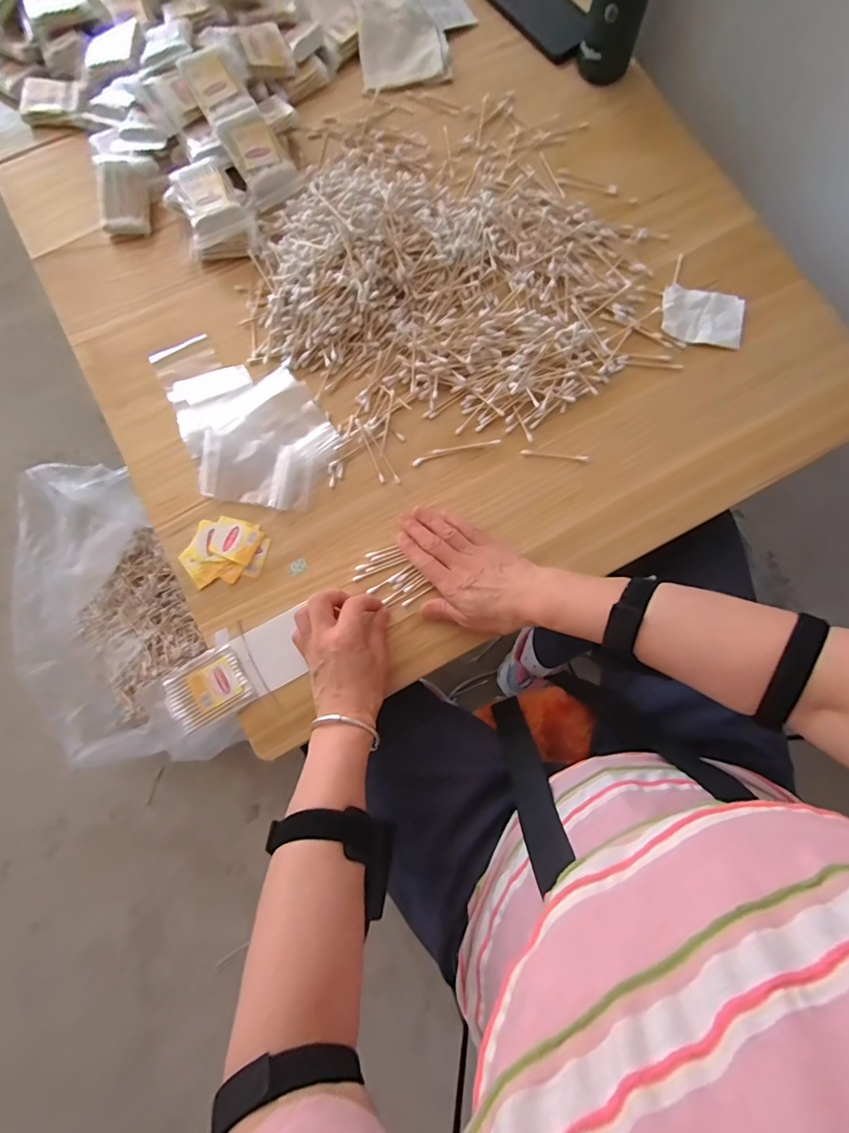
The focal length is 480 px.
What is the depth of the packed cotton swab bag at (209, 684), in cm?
45.7
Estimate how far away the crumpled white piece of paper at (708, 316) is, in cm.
51.3
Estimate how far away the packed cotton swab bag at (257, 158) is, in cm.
52.8
